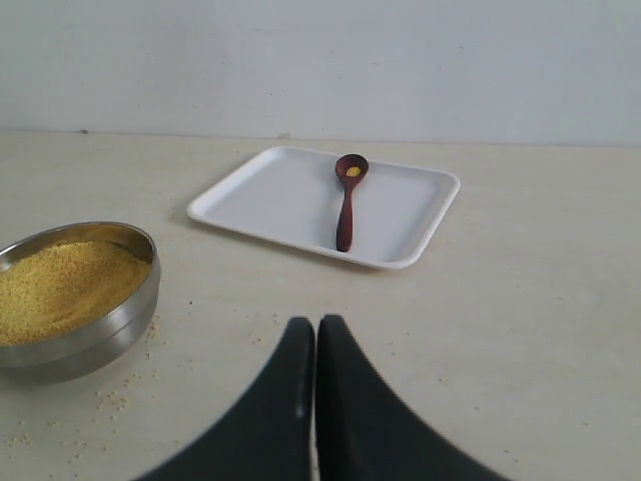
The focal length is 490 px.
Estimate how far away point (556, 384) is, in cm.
33.0
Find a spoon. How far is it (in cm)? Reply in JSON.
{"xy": [353, 165], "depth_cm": 59.5}
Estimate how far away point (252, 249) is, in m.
0.48
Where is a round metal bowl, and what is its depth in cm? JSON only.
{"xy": [63, 358], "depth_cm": 31.4}
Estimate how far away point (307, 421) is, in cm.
7.6
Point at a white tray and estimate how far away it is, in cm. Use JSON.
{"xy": [281, 197], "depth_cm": 56.1}
